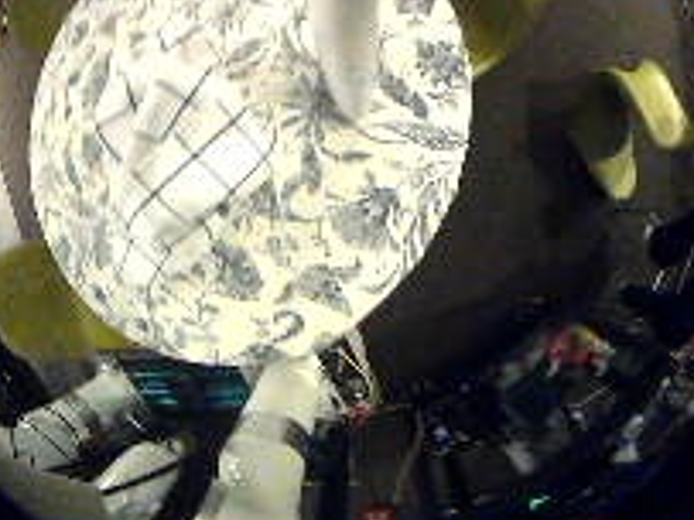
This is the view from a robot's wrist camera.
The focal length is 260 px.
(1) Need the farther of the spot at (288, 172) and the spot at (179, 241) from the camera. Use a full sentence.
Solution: Between the spot at (288, 172) and the spot at (179, 241), the object deeper in the scene is the spot at (288, 172).
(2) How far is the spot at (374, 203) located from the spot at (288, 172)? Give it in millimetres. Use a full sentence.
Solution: The distance from the spot at (374, 203) to the spot at (288, 172) is 116 millimeters.
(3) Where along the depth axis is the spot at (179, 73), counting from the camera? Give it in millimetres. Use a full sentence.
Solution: The spot at (179, 73) lies at roughly 183 millimeters from the camera.
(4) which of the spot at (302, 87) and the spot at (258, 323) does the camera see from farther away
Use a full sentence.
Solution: Measured from the camera, the farther of the spot at (302, 87) and the spot at (258, 323) is the spot at (258, 323).
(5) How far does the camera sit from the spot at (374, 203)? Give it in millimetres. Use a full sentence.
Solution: The range from the camera to the spot at (374, 203) is 317 millimeters.
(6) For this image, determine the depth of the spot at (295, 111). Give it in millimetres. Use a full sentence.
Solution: The distance from the camera to the spot at (295, 111) comes out to 284 millimeters.
